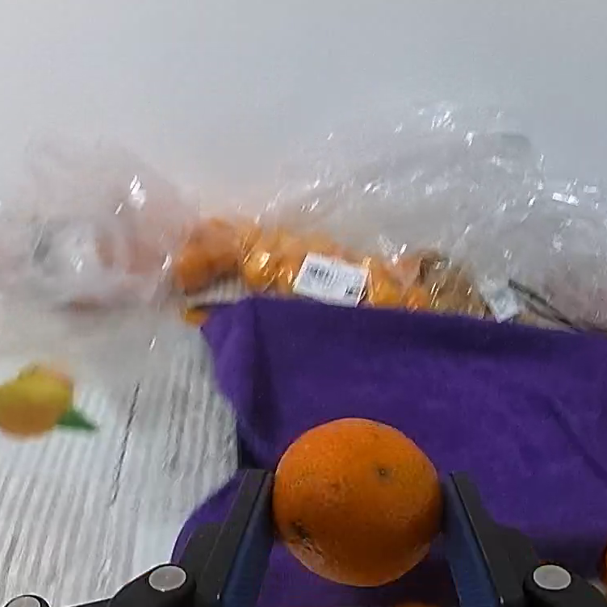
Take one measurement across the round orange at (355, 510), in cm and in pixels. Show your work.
Physical span ≈ 3.9 cm
Edges: (346, 583), (367, 420)
Span in the image = √((367 − 346)² + (583 − 420)²) = 164 px
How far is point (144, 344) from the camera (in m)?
0.33
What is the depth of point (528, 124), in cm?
47.0
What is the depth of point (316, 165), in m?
0.44
